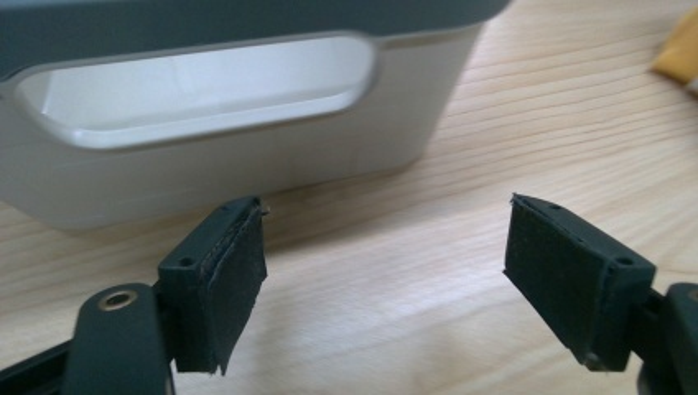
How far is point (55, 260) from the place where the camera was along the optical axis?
0.433 feet

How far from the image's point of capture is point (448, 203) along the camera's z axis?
0.522 ft

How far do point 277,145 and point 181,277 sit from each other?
0.242 ft

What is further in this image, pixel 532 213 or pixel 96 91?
pixel 96 91

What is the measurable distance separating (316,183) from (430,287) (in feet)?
0.21

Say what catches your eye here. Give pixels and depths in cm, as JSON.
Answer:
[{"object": "cloth", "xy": [679, 51], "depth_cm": 20.8}]

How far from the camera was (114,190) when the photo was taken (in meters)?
0.12

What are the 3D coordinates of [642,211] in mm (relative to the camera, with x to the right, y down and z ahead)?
(137, 6, 165)

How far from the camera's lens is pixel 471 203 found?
0.16m

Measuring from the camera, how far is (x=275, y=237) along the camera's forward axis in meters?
0.14

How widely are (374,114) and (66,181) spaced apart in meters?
0.10

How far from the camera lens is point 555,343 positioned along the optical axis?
0.425 feet

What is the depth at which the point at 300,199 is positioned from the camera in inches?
6.08

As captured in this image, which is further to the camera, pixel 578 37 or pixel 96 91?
pixel 578 37

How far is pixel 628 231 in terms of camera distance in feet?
0.52

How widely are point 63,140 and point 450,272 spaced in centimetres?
13.4

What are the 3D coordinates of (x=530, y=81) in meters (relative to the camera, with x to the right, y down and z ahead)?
(0.108, -0.069, 0.211)

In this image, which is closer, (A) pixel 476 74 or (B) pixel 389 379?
(B) pixel 389 379
